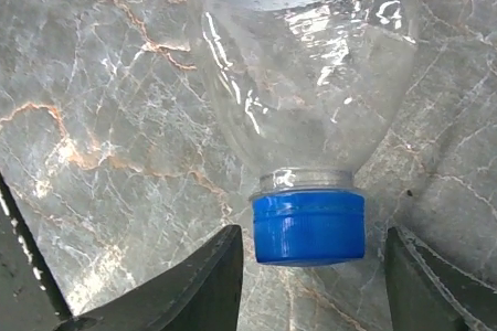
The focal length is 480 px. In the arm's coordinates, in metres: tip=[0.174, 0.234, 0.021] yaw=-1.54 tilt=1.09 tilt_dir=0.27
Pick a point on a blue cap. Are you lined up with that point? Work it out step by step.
Blue cap: at (306, 222)
Going straight down, the gripper lands at: (313, 233)
Gap right in the image ≈ 0.013 m
Gap up in the image ≈ 0.002 m
Image right, in the arm's axes = (cos(yaw), sin(yaw)) = (cos(-1.54), sin(-1.54)) = (0.031, -1.000)
Image up, in the arm's axes = (-sin(yaw), cos(yaw)) = (1.000, 0.031)
Move = gap right × image right + gap up × image up = 0.013 × (0.031, -1.000) + 0.002 × (1.000, 0.031) = (0.002, -0.013) m
Target = tip + move = (0.174, 0.234) + (0.002, -0.013) = (0.176, 0.221) m
Length of the move = √(0.002² + (-0.013)²) = 0.013 m
Lined up (within 0.02 m)? 0.013 < 0.02, so yes
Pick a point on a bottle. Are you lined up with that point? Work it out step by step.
Bottle: at (303, 27)
Going straight down, the gripper lands at: (313, 233)
Gap right in the image ≈ 0.016 m (as if seen from straight overhead; perspective puts the point's pixel left of the landing spot)
Gap up in the image ≈ 0.049 m
Image right, in the arm's axes = (cos(yaw), sin(yaw)) = (cos(-1.54), sin(-1.54)) = (0.031, -1.000)
Image up, in the arm's axes = (-sin(yaw), cos(yaw)) = (1.000, 0.031)
Move = gap right × image right + gap up × image up = 0.016 × (0.031, -1.000) + 0.049 × (1.000, 0.031) = (0.049, -0.014) m
Target = tip + move = (0.174, 0.234) + (0.049, -0.014) = (0.223, 0.220) m
Length of the move = √(0.049² + (-0.014)²) = 0.051 m
Lined up (within 0.02 m)? 0.051 ≥ 0.02, so no
